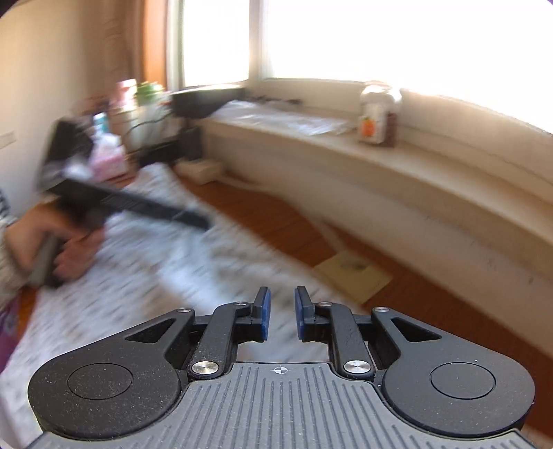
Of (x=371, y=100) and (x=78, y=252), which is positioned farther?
(x=371, y=100)

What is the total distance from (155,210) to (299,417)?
0.208 metres

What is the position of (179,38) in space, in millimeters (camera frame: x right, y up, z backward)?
(-433, 841, -811)

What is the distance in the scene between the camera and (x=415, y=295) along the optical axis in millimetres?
232

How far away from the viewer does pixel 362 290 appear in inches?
9.57

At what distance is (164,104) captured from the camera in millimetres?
570

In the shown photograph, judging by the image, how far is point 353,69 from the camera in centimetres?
35.7

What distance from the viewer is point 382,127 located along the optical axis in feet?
0.888

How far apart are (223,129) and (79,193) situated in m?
0.309

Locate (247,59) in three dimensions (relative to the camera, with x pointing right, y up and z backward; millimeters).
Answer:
(-74, 401, -496)

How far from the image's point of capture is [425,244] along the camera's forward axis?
0.248m

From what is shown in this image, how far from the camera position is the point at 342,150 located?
0.859 feet

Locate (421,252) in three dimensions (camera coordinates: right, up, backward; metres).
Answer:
(0.155, -0.021, -0.255)

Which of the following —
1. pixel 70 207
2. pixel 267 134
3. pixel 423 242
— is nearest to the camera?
pixel 70 207

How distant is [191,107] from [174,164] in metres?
0.154

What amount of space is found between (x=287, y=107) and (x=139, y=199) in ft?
1.099

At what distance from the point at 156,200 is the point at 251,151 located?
268 mm

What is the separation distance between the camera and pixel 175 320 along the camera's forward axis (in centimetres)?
8.1

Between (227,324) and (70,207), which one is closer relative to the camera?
(227,324)

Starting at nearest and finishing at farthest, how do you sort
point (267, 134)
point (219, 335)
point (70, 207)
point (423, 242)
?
1. point (219, 335)
2. point (70, 207)
3. point (423, 242)
4. point (267, 134)

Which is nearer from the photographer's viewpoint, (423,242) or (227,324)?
(227,324)

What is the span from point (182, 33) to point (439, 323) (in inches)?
48.68

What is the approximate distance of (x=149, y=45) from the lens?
79.0cm
